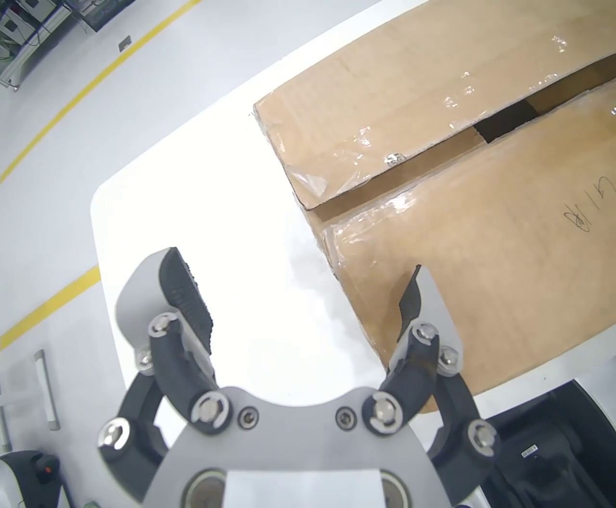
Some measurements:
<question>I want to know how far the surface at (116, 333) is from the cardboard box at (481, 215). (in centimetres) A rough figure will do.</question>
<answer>52 centimeters</answer>
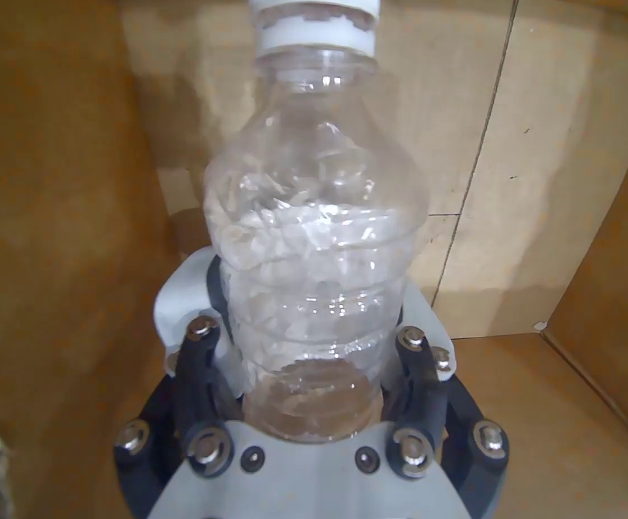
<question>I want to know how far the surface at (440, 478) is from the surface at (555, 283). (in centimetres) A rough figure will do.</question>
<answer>23 centimeters</answer>
